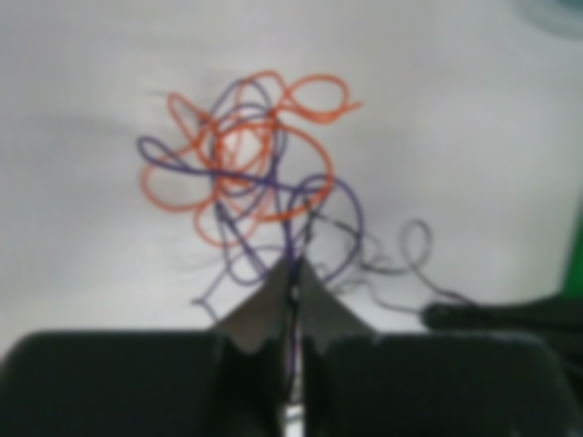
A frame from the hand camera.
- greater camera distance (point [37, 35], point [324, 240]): Point [324, 240].
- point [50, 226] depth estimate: 218 millimetres.
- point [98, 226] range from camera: 230 millimetres.
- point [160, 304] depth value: 260 millimetres.
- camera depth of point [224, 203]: 263 millimetres.
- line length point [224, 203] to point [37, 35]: 140 millimetres.
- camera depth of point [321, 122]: 281 millimetres.
